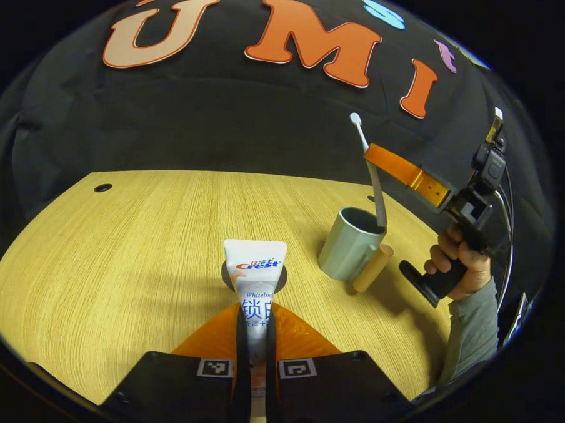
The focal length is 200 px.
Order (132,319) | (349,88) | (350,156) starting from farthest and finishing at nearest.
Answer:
(350,156) → (349,88) → (132,319)

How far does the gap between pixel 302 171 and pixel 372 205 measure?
29.5 cm

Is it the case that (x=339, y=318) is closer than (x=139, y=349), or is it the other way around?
(x=139, y=349)

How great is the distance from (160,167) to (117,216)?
31.0 centimetres

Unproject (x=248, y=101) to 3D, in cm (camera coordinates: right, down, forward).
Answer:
(-9.0, -38.1, 51.5)

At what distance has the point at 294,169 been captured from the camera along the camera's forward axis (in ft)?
2.404

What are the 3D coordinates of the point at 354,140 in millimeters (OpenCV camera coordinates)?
(282, -309, 687)

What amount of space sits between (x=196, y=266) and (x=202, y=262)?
0.012 meters

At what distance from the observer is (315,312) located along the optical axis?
0.822 feet

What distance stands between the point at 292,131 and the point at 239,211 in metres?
0.372

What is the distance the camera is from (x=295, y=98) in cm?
53.8

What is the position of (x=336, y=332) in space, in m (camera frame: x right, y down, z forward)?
(0.082, 0.186, 0.222)

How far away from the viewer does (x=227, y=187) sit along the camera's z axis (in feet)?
1.825

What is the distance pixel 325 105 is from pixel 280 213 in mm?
445

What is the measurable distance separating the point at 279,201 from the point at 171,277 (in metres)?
0.362

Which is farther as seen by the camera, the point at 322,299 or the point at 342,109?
the point at 342,109

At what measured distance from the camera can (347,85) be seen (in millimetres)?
531

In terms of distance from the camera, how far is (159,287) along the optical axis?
22.4cm

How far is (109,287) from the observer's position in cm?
18.7

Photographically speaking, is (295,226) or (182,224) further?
(295,226)

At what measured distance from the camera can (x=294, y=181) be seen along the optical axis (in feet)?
2.296

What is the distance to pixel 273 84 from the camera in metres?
0.492

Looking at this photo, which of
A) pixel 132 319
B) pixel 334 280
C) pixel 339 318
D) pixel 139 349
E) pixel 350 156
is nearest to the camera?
pixel 139 349
